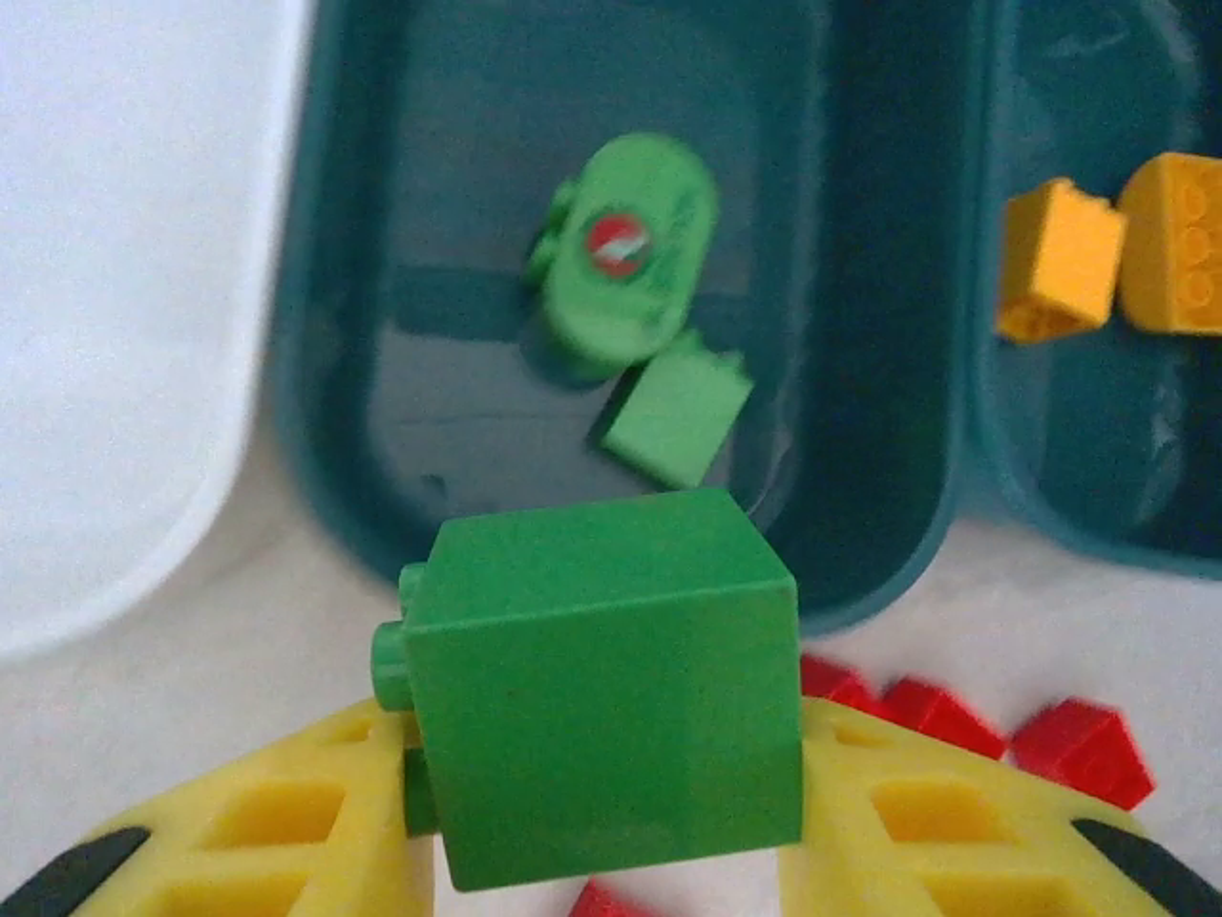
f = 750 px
### Quick one: is the green lego at x=600, y=650 under 2 centimetres wide?
No.

### Give me the depth of the yellow brick at x=1173, y=195. Roughly is fine.
27 centimetres.

### How far does the yellow brick at x=1173, y=195 sit from the green lego at x=600, y=650? Roughly is fine.
31 centimetres.

### Looking at this photo, what's the depth of the green lego at x=600, y=650? Roughly is fine.
7 centimetres.

